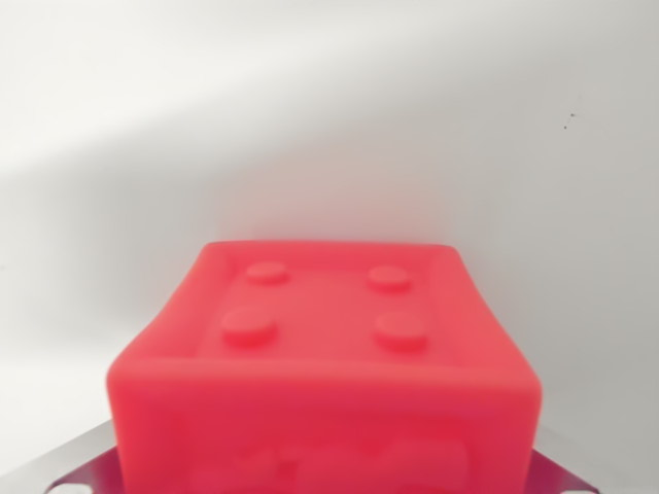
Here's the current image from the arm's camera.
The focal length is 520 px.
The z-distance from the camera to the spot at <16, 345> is 12.5 cm.
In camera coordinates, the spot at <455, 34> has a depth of 10.5 cm.
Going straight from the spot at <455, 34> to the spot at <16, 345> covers 12.1 cm.
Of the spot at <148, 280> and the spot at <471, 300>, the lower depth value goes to the spot at <471, 300>.
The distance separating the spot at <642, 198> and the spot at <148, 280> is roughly 11.1 cm.
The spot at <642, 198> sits 11.5 cm from the camera.
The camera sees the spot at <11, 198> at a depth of 11.5 cm.
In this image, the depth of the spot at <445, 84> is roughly 10.8 cm.
